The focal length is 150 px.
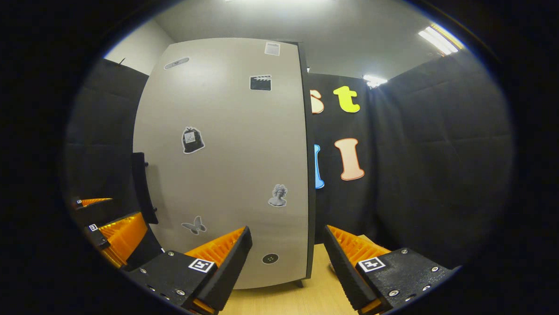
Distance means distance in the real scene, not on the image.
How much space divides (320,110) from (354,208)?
2.628 ft

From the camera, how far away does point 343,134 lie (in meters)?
0.942

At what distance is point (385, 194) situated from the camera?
800mm

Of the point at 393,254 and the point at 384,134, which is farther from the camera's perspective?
the point at 384,134

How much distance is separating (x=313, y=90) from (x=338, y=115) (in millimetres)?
301

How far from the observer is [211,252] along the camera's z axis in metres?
0.083

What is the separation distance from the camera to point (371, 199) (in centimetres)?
85.3

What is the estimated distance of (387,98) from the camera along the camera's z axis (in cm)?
85.0

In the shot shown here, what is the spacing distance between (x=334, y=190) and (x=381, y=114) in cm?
76.1

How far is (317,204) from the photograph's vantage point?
2.725 feet

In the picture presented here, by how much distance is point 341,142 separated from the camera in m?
0.924

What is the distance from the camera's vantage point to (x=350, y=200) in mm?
847

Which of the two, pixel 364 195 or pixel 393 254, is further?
pixel 364 195

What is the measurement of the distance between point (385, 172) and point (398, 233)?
1.640 ft

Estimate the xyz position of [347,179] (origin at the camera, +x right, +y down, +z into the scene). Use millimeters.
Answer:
(433, 154, 869)

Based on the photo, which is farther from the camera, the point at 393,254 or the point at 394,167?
the point at 394,167

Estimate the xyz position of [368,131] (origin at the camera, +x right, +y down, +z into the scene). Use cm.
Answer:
(65.8, -22.3, 95.7)
